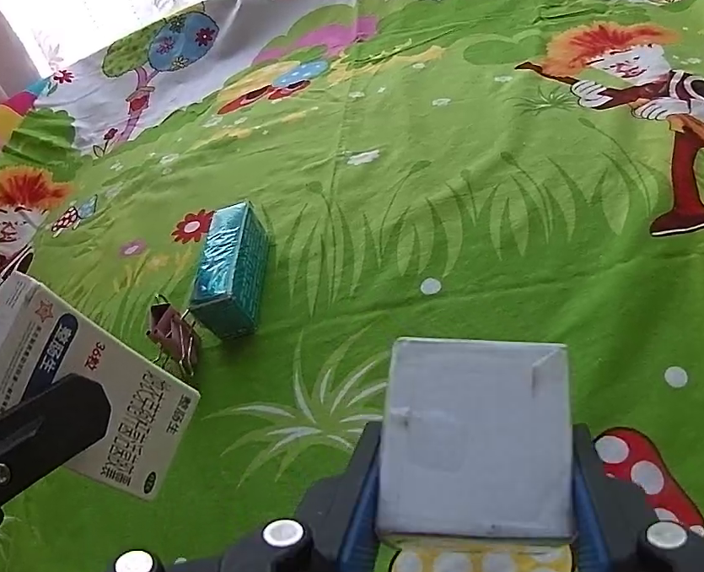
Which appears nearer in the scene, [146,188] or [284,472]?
[284,472]

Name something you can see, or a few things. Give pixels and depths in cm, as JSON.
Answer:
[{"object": "cartoon-print green cloth", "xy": [513, 214], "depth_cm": 26.1}]

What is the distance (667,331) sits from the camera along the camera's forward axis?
0.189 metres

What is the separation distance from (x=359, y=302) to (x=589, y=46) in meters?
0.288

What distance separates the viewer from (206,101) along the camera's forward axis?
508 mm

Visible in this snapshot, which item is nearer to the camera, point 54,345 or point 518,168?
point 54,345

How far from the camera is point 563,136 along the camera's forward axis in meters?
0.292

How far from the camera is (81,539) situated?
0.228 meters

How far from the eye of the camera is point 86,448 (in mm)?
123

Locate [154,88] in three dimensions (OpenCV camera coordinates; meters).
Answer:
(-0.252, -0.235, 0.572)

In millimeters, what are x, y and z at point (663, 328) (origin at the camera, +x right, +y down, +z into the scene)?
(131, 18, 191)

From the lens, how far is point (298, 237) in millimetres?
307

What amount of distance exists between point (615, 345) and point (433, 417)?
130mm

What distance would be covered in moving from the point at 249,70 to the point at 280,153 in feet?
0.679

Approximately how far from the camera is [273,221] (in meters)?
0.326

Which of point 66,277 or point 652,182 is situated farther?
point 66,277

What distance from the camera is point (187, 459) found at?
23.7cm

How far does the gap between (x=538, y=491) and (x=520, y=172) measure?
227 millimetres
